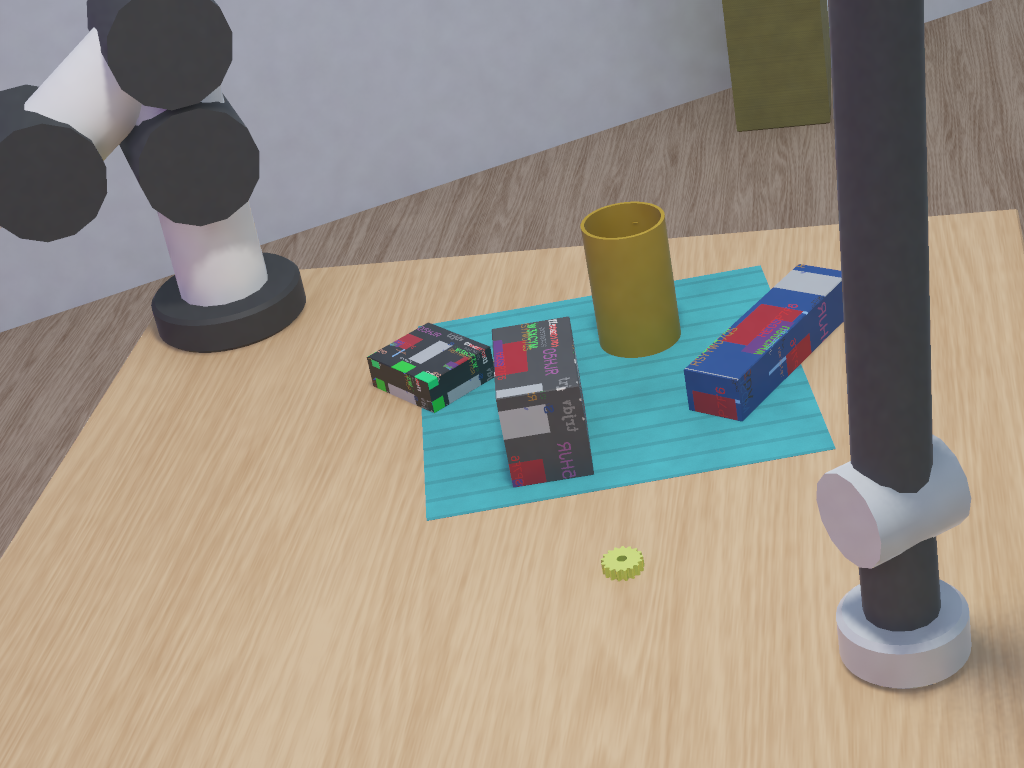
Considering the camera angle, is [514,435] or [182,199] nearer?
[514,435]

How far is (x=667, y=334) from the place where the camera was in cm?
161.5

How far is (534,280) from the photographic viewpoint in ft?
5.83

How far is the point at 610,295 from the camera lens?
1.59 metres

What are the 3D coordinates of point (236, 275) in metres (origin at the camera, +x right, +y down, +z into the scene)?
(-0.254, -0.100, 1.753)

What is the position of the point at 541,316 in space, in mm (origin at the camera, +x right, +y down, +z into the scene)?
(27, -61, 1711)

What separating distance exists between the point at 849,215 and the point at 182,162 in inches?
31.12

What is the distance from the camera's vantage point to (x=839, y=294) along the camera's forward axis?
1.59 meters

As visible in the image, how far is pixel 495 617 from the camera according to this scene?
133.3 cm

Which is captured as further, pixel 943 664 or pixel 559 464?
pixel 559 464

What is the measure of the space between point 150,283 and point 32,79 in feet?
1.64

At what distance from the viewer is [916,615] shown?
1.19 m

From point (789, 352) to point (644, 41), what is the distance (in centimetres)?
277.7

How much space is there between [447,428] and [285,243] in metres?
2.51

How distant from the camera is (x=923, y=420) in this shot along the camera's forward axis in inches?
43.98

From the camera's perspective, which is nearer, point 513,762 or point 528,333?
point 513,762

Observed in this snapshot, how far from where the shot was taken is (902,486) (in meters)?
1.14
